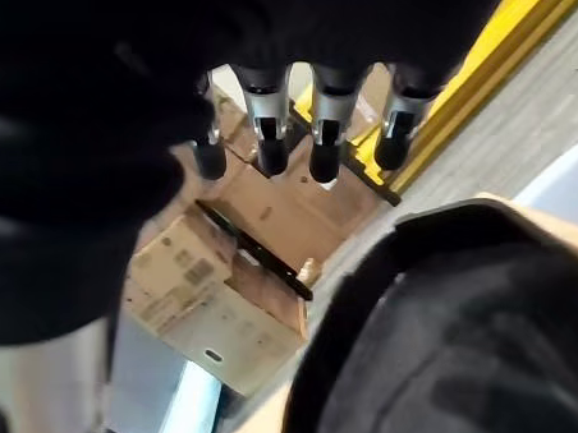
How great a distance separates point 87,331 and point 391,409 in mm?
135

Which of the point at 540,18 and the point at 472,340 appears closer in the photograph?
the point at 472,340

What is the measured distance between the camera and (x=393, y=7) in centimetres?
7.8

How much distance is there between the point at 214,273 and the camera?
120.4 centimetres

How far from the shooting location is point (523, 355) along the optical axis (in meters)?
0.15

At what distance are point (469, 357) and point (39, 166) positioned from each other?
16.7 cm

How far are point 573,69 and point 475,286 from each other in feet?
4.14

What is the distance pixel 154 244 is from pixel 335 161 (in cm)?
106.0

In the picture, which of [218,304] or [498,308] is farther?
[218,304]

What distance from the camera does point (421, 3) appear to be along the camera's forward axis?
0.08 m

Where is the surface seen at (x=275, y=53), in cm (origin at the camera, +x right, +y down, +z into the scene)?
(-0.3, -3.5, 8.5)

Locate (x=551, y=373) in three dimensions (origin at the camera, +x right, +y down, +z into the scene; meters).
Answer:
(0.089, 0.053, 0.139)

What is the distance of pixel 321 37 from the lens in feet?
0.28

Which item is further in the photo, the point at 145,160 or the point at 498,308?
the point at 498,308

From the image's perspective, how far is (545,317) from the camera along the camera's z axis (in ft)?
0.49

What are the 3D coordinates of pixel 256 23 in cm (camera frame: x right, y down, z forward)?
(-0.6, -3.5, 7.3)

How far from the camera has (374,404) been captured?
190mm

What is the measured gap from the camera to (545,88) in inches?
46.95

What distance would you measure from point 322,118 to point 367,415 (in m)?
0.14

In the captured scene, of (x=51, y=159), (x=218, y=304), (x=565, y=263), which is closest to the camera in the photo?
(x=51, y=159)

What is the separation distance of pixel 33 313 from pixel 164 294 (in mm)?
1200

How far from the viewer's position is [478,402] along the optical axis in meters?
0.15

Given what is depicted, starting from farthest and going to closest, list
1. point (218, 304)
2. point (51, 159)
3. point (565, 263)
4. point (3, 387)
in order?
1. point (218, 304)
2. point (565, 263)
3. point (3, 387)
4. point (51, 159)
